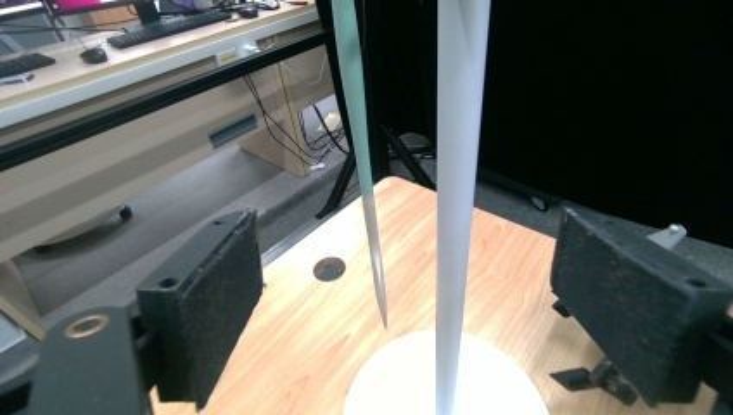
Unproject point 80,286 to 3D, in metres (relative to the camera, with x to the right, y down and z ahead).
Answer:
(-1.096, 0.306, 1.429)

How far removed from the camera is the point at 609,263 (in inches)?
3.11

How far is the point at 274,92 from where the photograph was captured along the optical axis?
5.167 feet

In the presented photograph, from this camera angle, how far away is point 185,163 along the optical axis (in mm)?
1418

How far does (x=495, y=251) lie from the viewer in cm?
56.3

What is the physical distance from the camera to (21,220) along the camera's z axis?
1107 mm

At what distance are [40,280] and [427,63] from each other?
1.752m

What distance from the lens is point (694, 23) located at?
88.9 centimetres

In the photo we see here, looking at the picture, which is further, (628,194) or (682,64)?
(628,194)

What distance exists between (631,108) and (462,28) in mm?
1201

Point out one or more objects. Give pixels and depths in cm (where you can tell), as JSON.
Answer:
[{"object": "utensil", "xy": [367, 173]}, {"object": "pole", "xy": [455, 189], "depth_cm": 17.9}]

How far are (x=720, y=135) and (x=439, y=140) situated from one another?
1220mm

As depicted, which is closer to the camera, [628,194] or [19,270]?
[628,194]

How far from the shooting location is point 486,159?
1518 millimetres

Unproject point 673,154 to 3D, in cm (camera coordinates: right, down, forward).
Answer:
(89.0, -15.0, 106.9)

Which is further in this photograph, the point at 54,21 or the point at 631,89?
the point at 54,21

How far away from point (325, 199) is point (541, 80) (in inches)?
38.50

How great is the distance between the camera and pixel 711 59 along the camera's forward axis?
0.907m
